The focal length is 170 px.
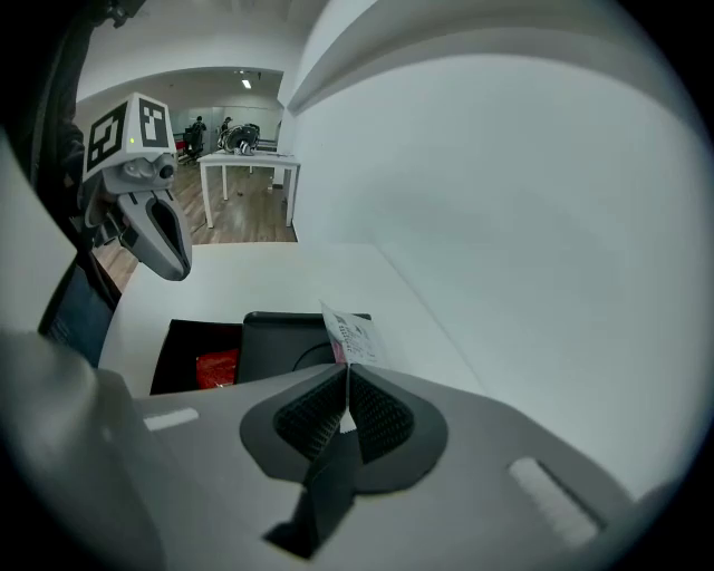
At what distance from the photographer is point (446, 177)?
0.288 m

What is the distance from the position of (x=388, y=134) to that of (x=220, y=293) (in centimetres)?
60.1

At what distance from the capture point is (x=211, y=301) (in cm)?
22.2

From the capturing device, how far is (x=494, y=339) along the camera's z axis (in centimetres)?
23.1

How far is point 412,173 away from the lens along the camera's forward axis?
0.365 meters

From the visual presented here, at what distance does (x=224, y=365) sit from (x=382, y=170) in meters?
0.588

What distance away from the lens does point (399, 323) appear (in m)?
0.303

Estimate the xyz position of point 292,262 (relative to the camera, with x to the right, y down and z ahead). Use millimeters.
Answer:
(-130, -42, 343)

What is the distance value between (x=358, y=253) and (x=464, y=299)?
275 millimetres

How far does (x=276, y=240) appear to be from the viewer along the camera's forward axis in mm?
1807

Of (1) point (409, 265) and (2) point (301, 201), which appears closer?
(1) point (409, 265)

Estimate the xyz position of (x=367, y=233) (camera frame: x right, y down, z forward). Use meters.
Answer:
(0.045, -0.164, 0.551)

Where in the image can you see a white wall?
(502, 167)

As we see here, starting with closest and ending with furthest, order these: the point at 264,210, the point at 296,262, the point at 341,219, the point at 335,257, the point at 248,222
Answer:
the point at 296,262, the point at 335,257, the point at 341,219, the point at 248,222, the point at 264,210

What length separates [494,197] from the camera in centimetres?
21.7

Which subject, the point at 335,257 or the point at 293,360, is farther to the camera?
the point at 335,257

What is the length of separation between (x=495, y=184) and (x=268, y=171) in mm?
4838

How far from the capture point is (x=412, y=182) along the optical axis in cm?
36.9
